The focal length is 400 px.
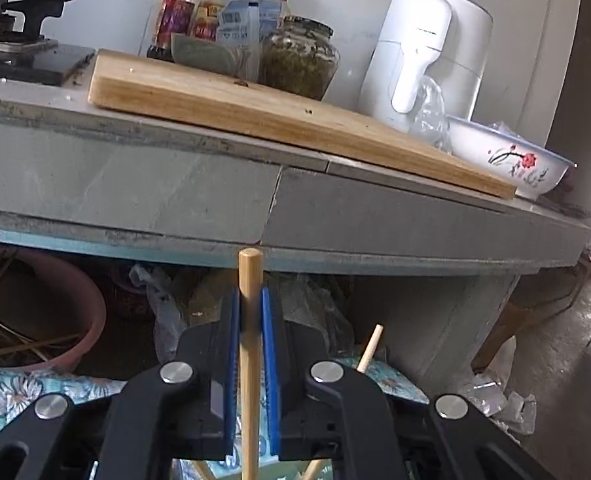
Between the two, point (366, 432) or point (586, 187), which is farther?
point (586, 187)

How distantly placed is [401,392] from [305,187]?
367 mm

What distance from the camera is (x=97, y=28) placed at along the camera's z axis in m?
0.603

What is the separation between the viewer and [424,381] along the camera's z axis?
0.613 meters

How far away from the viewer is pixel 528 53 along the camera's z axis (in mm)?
1104

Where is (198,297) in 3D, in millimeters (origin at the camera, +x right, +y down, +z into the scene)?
(-142, 88, 584)

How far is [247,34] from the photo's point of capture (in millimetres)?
611

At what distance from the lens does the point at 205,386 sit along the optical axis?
0.267 feet

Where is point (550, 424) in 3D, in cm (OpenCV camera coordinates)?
(114.3, 84.1, 138.1)

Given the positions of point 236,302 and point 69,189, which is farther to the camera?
point 69,189

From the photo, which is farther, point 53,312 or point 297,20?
point 297,20

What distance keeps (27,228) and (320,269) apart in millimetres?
228

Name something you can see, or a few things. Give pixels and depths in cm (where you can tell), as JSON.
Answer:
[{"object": "wooden chopstick", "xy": [249, 403]}, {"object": "pink basin", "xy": [40, 311], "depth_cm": 46.7}, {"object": "cutting board", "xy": [282, 115], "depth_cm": 25.6}, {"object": "grey counter", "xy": [53, 167], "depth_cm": 19.4}, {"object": "white kettle", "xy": [432, 50], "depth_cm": 60.5}]

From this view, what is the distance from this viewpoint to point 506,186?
0.413m

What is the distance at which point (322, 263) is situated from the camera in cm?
31.1

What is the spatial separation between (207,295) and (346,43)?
0.629m

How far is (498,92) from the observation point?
1.115 metres

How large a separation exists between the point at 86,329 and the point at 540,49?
1.549m
